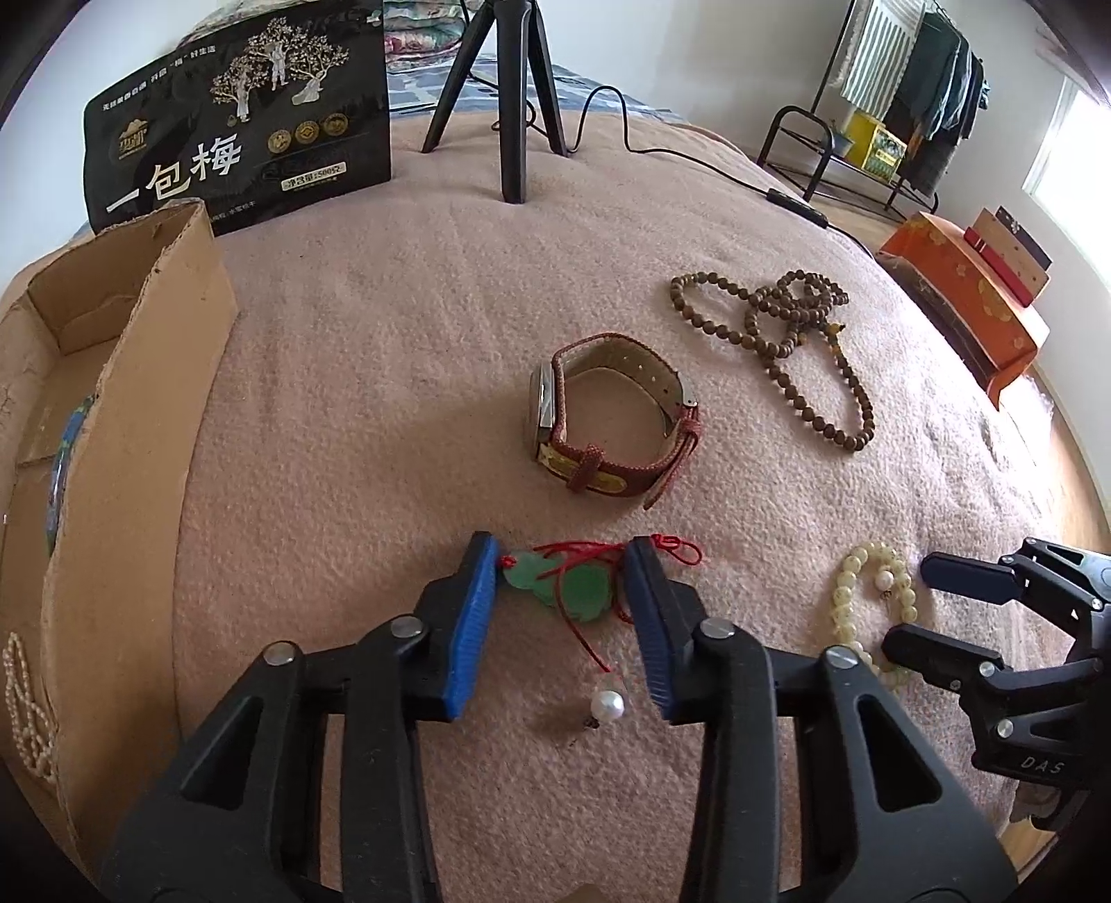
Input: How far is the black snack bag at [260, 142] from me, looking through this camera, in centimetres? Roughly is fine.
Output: About 18 cm.
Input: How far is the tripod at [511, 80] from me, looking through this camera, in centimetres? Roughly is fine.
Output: About 21 cm.
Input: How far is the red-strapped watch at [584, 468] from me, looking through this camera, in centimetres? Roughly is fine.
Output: About 12 cm.
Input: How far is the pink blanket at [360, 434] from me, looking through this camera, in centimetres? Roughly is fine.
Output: About 13 cm.
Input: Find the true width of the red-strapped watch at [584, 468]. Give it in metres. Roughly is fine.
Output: 0.05 m, roughly.
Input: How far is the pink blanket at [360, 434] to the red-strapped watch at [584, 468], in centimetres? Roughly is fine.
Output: I'd say 8 cm.
